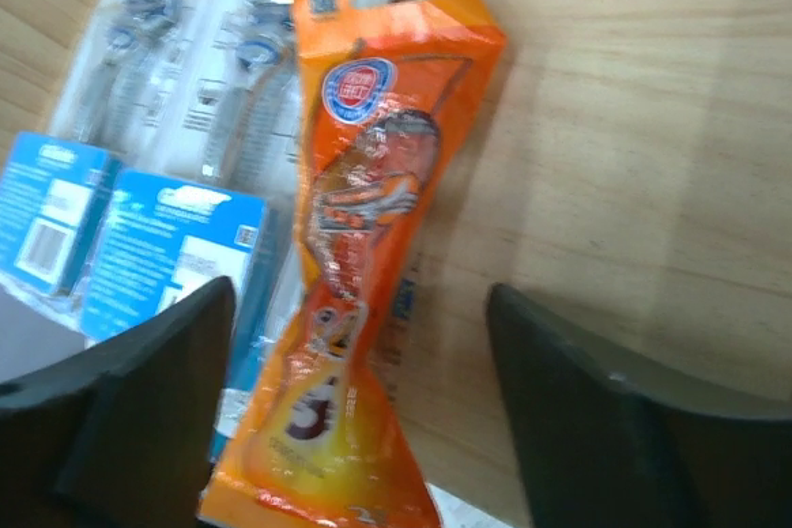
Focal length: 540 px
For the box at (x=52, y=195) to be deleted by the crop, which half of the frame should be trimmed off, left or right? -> left
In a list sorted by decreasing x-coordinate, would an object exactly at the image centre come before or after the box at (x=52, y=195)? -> before
